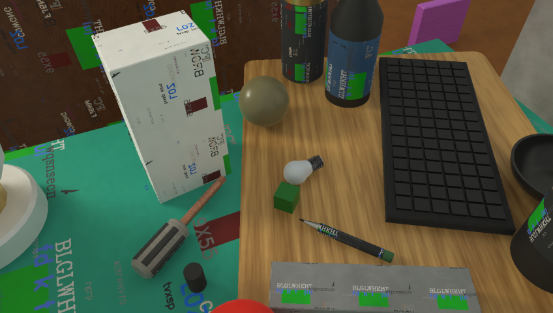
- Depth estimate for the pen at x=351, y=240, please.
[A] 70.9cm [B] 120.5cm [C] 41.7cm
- C
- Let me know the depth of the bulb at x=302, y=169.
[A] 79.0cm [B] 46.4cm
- B
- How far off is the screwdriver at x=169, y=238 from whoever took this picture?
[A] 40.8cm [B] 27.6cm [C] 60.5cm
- A
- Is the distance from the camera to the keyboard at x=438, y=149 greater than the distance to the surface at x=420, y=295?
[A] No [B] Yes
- B
